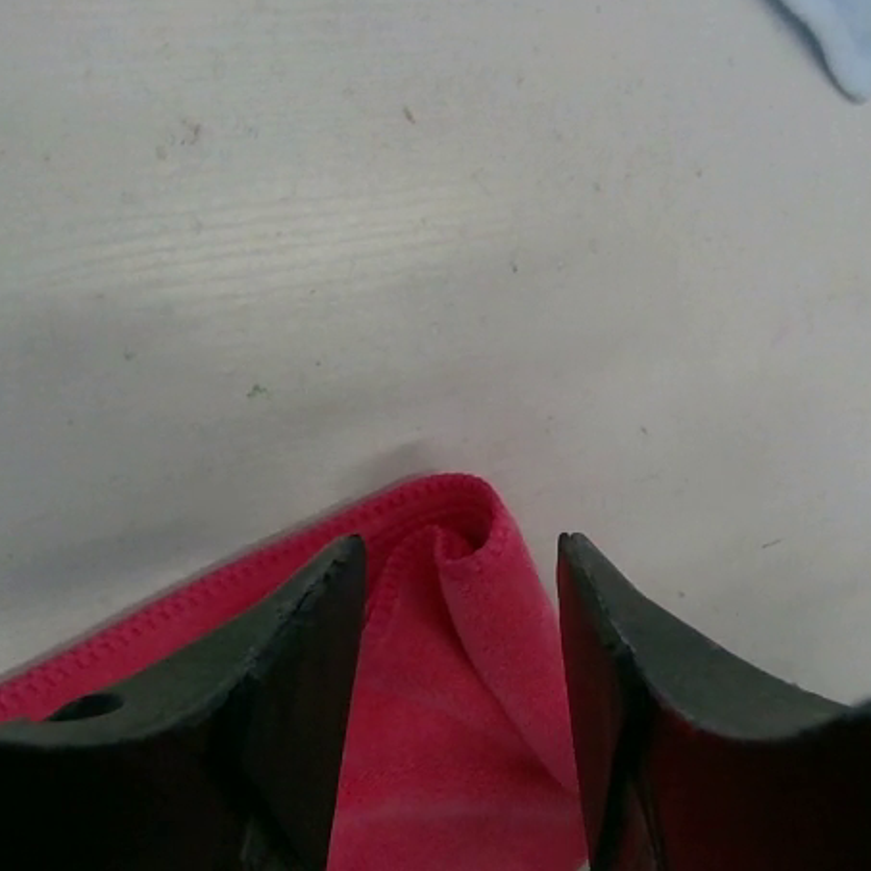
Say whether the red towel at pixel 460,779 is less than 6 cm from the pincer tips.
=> No
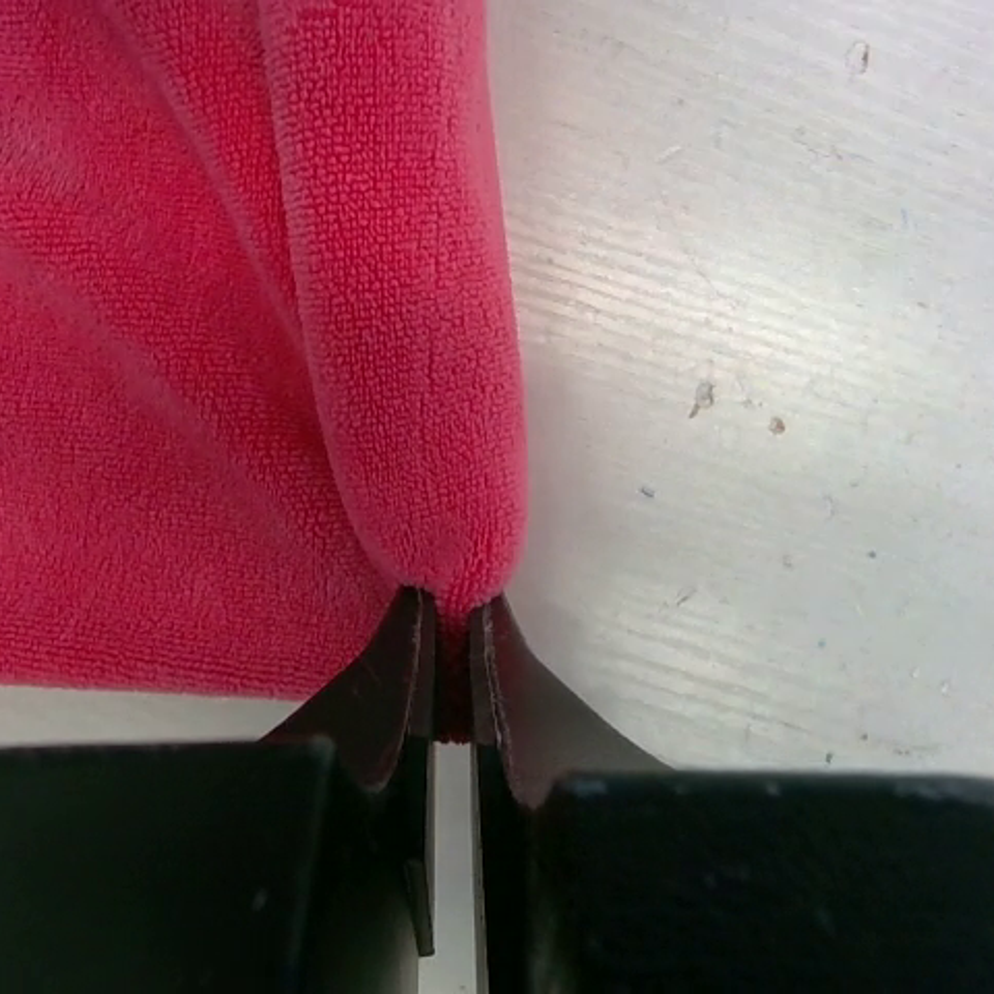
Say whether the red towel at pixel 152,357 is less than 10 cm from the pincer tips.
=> Yes
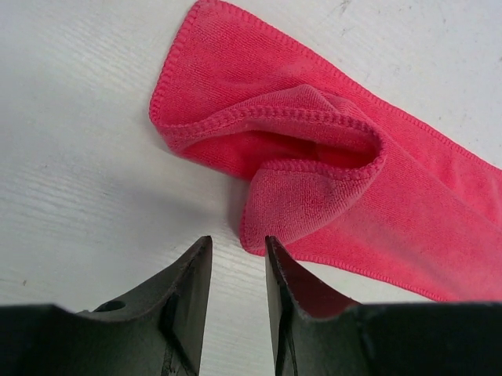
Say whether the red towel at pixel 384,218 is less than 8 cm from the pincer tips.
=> No
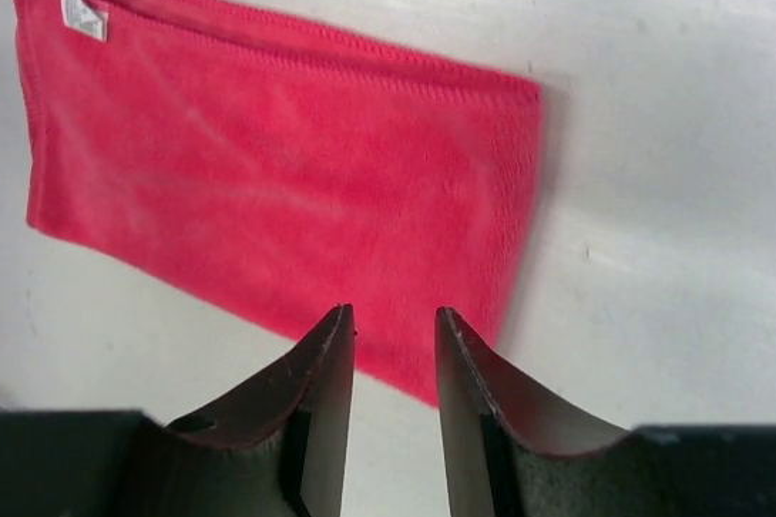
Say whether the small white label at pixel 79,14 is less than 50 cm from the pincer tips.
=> Yes
